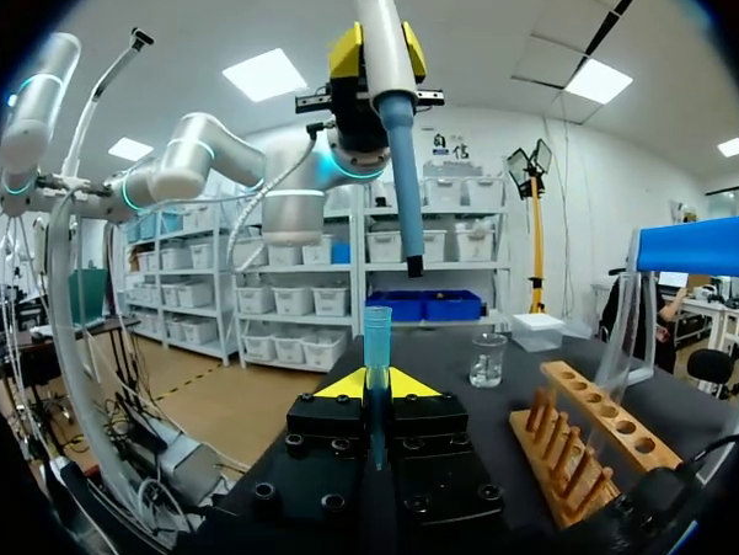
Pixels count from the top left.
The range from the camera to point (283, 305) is 7ft.
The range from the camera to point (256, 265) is 7ft.
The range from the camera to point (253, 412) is 5ft.
